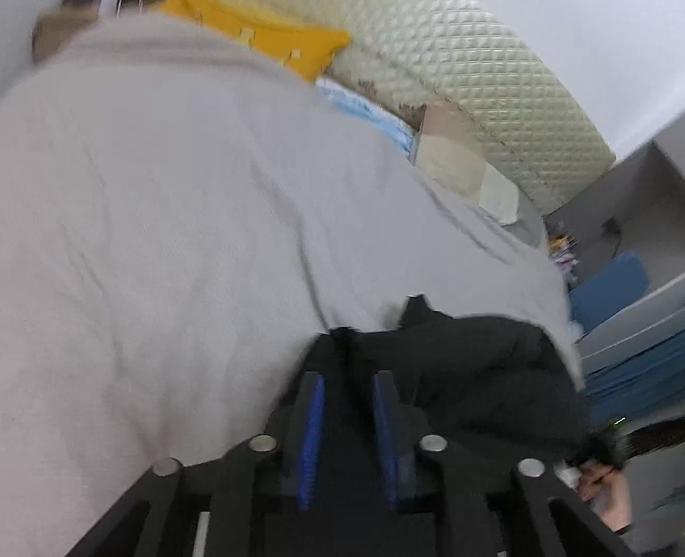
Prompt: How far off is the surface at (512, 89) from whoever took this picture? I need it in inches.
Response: 34.3

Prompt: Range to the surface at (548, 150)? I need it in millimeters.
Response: 1008

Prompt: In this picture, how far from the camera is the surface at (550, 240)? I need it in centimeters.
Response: 128.5

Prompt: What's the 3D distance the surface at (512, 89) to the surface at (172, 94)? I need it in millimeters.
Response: 1042

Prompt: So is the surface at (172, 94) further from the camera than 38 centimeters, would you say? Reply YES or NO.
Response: YES

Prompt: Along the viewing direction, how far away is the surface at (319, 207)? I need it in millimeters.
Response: 561

